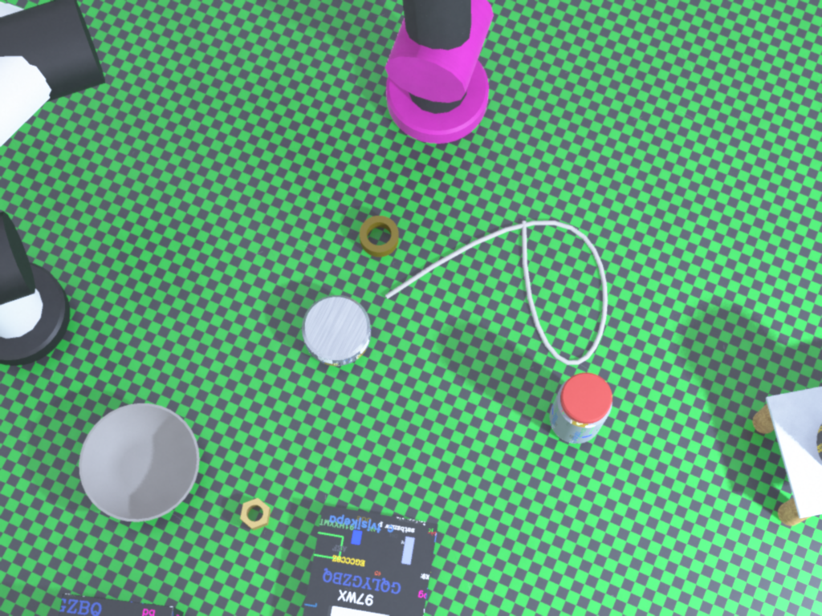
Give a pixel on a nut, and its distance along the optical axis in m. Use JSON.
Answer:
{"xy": [251, 505], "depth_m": 1.628}

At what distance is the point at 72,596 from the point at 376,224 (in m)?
0.59

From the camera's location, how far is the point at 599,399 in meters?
1.56

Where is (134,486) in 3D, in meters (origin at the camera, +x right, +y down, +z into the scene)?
(-0.337, 0.218, 1.647)

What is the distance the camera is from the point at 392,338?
170.8 centimetres

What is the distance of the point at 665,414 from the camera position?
1.68 m

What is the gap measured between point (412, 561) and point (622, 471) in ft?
0.93

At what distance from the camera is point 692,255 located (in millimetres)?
1742

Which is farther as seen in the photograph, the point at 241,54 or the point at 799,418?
the point at 241,54

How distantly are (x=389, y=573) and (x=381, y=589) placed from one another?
21 millimetres

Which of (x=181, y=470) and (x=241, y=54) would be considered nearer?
(x=181, y=470)

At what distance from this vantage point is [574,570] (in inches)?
63.84

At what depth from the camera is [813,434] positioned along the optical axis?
158.4cm

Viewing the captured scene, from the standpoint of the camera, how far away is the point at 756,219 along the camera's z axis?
5.766 ft

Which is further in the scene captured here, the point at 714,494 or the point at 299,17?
the point at 299,17

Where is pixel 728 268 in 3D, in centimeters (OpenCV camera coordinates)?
(40.8, -5.1, 173.7)

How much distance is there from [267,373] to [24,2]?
63.1 cm

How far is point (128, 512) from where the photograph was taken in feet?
5.32
